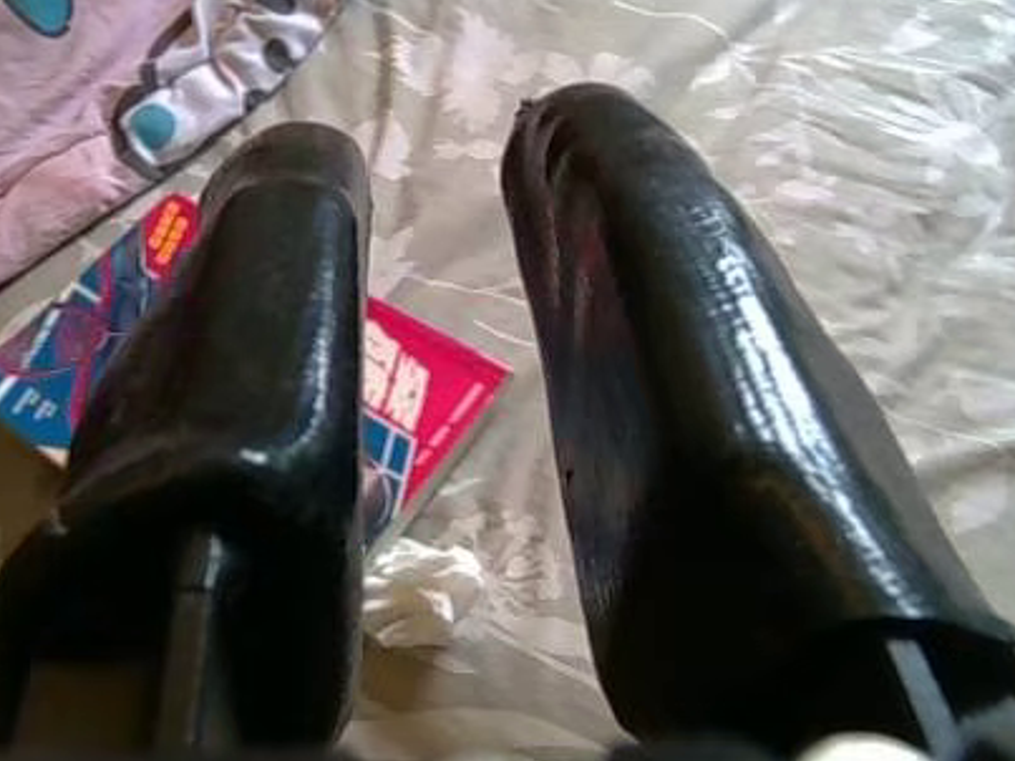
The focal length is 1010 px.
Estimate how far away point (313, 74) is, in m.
0.60
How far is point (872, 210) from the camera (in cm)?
52.1
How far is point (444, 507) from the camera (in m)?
0.43
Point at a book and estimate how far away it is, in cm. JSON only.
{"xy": [429, 386], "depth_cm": 44.9}
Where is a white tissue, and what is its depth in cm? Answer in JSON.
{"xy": [424, 588], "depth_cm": 39.4}
